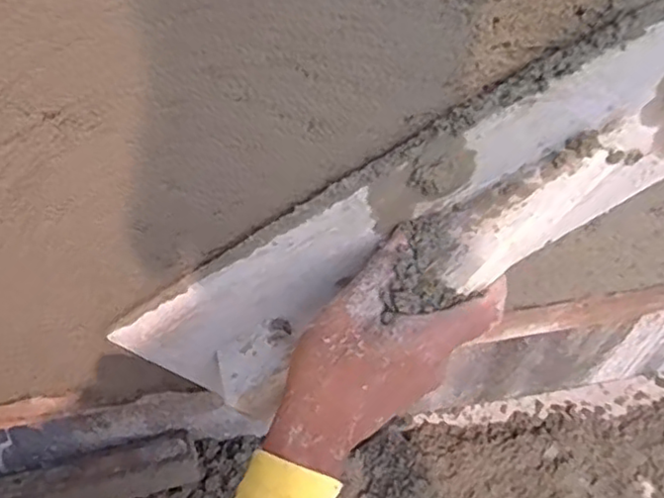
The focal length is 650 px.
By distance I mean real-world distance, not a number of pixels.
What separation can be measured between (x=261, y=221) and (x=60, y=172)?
0.12 metres

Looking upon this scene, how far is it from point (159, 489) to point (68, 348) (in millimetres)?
269

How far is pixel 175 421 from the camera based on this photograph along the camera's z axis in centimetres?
67.4

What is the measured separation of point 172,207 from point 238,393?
139 millimetres

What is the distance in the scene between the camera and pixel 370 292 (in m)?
0.38

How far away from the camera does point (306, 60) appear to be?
12.23 inches

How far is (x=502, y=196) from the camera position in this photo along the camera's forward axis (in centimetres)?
39.0

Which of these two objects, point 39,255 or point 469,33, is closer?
point 469,33

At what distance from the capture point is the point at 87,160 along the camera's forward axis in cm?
32.7

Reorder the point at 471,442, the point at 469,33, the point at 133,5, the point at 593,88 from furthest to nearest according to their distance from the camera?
1. the point at 471,442
2. the point at 593,88
3. the point at 469,33
4. the point at 133,5

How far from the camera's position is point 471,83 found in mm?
349

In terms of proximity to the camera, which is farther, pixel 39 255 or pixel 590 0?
pixel 39 255

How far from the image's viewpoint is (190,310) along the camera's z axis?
426mm

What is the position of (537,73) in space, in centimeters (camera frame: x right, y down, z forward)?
(10.4, -8.9, 34.1)

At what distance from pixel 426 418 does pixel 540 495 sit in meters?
0.14

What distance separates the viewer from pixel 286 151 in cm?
35.4

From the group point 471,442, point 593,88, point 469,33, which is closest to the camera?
point 469,33

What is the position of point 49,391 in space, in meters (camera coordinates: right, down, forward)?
(-0.223, 0.113, 0.498)

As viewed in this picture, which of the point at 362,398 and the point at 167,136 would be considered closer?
the point at 167,136

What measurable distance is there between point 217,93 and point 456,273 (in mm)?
172

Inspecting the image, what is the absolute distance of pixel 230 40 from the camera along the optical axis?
291 mm

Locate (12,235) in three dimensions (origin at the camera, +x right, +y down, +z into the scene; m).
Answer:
(-0.182, -0.008, 0.357)

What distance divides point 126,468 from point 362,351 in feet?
1.29
